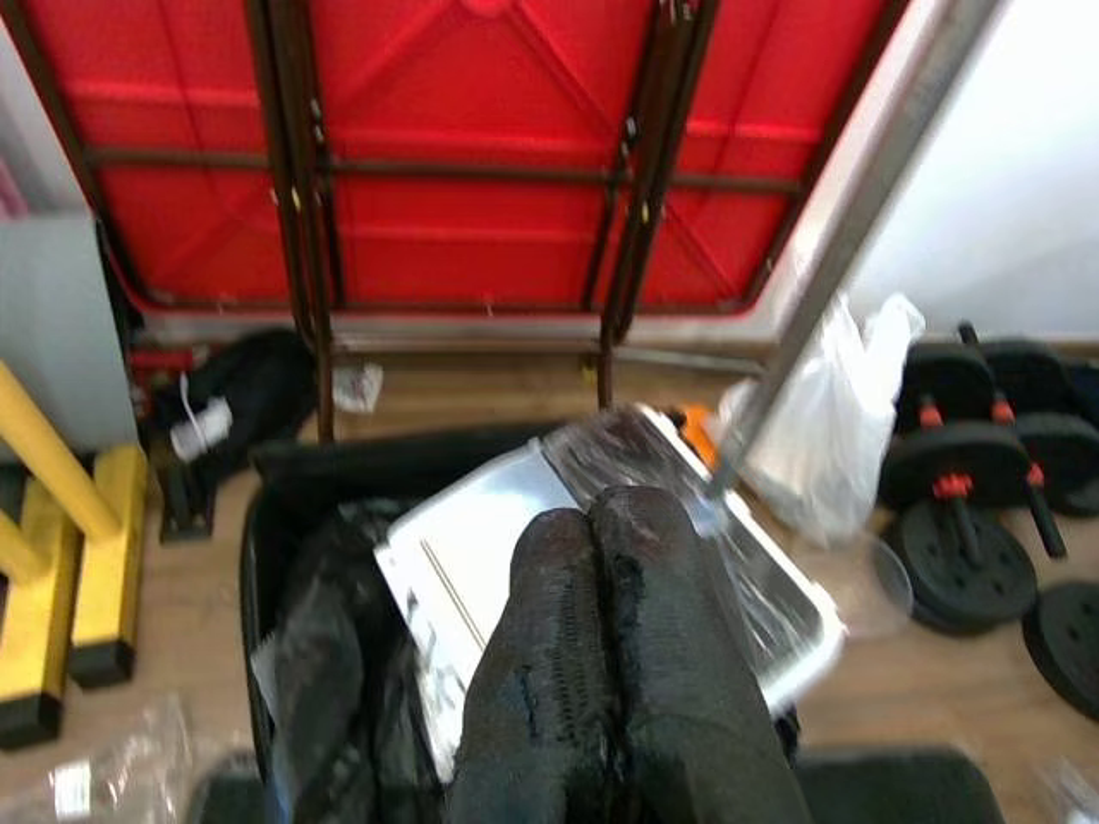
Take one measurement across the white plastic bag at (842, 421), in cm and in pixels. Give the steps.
True size ≈ 36.1 cm
Opposite edges: (787, 523), (908, 303)
Size in the image = sqrt((908 - 787)^2 + (523 - 303)^2) = 251 px
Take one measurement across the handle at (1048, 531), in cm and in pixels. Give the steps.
True size ≈ 11.6 cm
Opposite edges: (1029, 482), (1060, 559)
Size in the image = sqrt((1060 - 1029)^2 + (559 - 482)^2) = 83 px
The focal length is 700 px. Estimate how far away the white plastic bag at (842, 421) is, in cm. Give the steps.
Distance from the camera = focal length * true size / size in the image = 700 * 36.1 / 251 = 100.7 cm
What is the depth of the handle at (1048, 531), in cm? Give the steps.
Distance from the camera = focal length * true size / size in the image = 700 * 11.6 / 83 = 97.8 cm
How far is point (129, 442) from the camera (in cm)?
82.8
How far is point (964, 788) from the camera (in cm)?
86.5
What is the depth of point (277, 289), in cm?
90.0
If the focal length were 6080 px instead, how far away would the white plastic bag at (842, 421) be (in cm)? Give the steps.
Distance from the camera = focal length * true size / size in the image = 6080 * 36.1 / 251 = 874.5 cm
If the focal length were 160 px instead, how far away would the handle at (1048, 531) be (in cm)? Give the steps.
Distance from the camera = focal length * true size / size in the image = 160 * 11.6 / 83 = 22.4 cm
